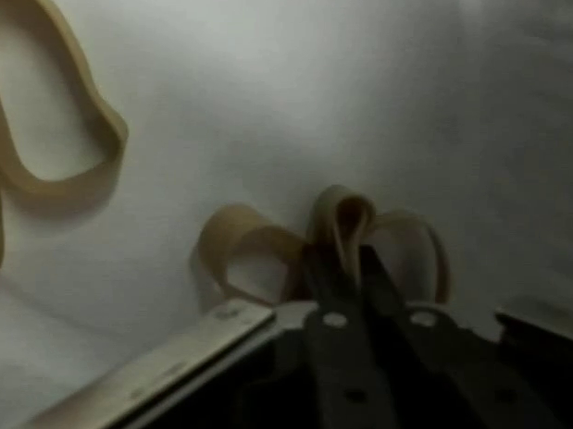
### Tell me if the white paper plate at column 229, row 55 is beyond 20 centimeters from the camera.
nope

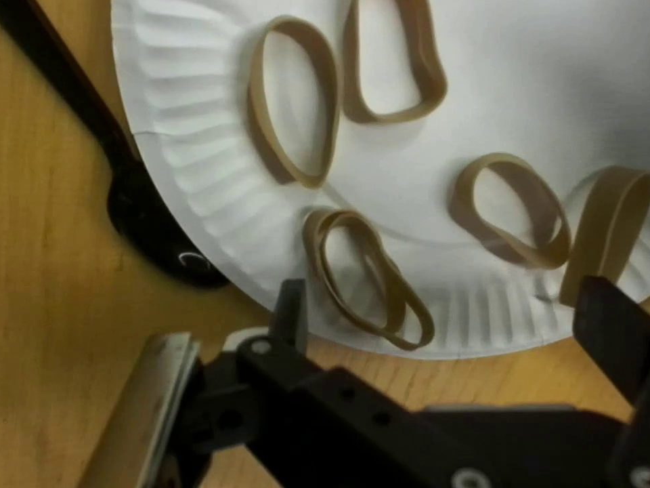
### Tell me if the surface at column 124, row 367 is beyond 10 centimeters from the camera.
yep

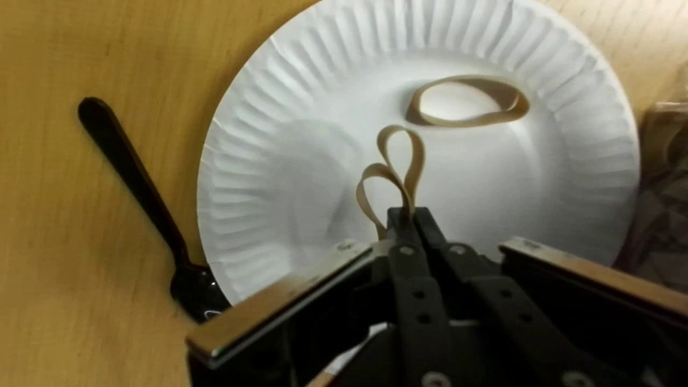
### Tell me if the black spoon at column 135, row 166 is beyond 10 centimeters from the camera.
yep

